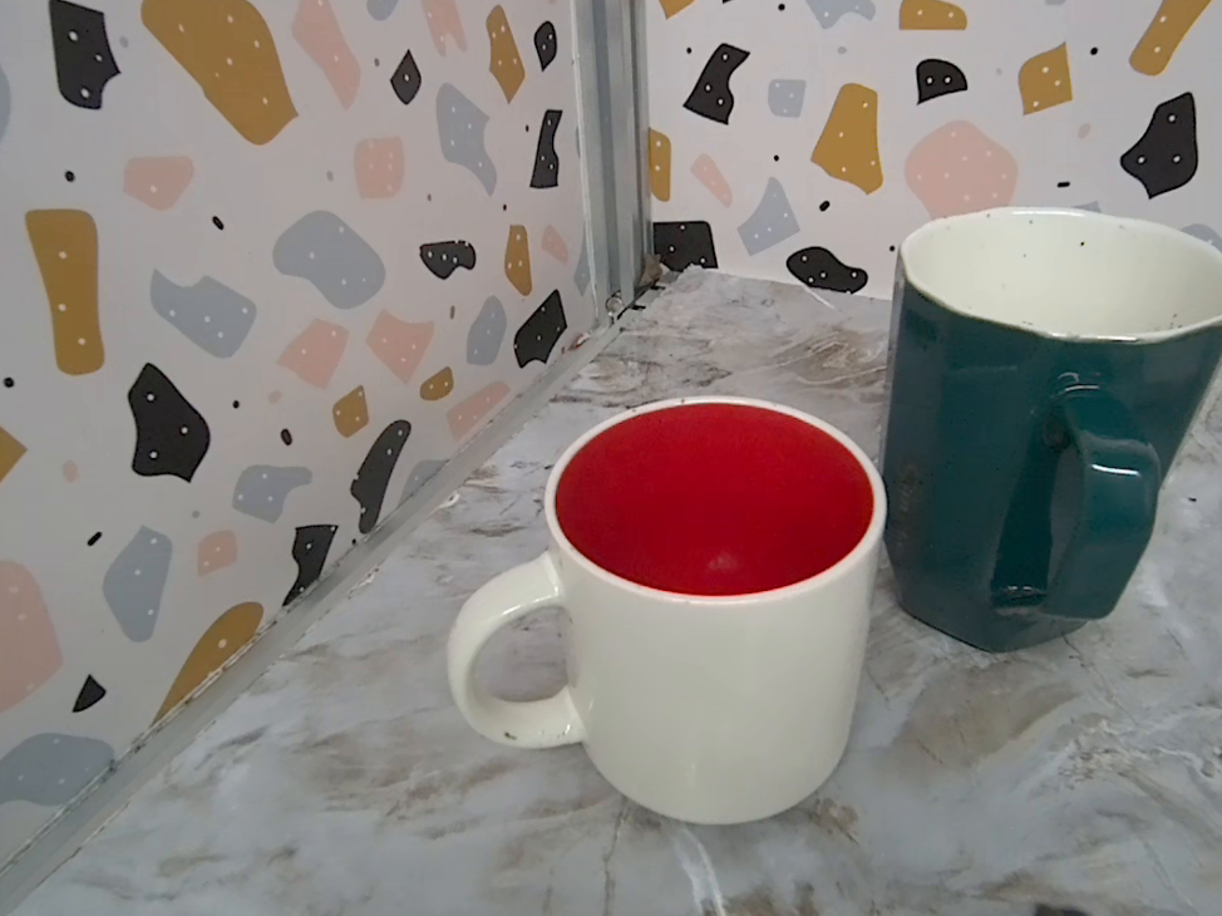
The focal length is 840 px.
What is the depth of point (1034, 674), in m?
0.26
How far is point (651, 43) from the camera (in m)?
0.49
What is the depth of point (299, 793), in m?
0.24
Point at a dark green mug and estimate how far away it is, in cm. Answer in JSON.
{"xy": [1005, 477], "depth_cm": 22.1}
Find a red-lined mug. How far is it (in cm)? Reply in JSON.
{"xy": [713, 503], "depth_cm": 25.2}
